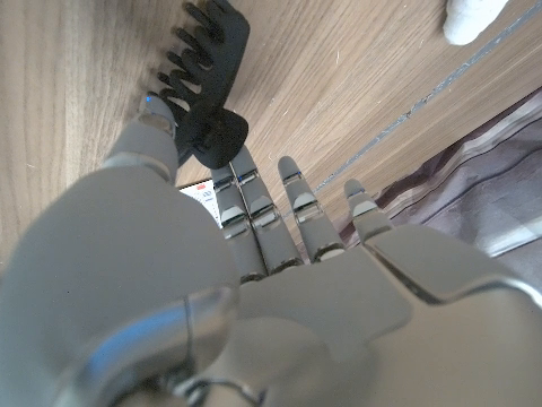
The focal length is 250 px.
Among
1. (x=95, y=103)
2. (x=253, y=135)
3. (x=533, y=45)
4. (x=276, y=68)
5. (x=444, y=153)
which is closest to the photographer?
(x=95, y=103)

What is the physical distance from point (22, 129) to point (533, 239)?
681 millimetres

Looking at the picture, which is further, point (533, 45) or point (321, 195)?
point (321, 195)

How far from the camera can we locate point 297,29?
0.586 ft

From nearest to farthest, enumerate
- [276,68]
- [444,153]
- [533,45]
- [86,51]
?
[86,51], [276,68], [533,45], [444,153]

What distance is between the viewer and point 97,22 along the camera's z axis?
0.443ft

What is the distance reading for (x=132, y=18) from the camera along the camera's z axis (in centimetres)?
13.9

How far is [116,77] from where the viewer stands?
0.16 metres

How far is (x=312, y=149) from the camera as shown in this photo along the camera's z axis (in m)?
0.33

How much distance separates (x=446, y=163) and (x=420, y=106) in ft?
0.88

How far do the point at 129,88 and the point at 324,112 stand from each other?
18.3 cm

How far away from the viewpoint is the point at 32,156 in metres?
0.19

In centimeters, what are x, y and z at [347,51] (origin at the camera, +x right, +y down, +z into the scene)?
(6.3, -11.5, 21.1)

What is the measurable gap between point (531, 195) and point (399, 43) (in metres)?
0.42

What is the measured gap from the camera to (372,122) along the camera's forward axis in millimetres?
327

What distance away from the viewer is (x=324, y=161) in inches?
14.68

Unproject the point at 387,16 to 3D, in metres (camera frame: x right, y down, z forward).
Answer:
(0.089, -0.131, 0.195)

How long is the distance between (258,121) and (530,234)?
1.688 ft

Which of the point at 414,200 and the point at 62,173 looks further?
the point at 414,200

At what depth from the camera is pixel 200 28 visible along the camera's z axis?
0.14 meters

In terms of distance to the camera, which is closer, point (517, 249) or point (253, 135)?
point (253, 135)

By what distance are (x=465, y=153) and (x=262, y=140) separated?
0.47 metres

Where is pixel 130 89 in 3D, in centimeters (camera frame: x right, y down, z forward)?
(-9.5, -7.0, 17.3)
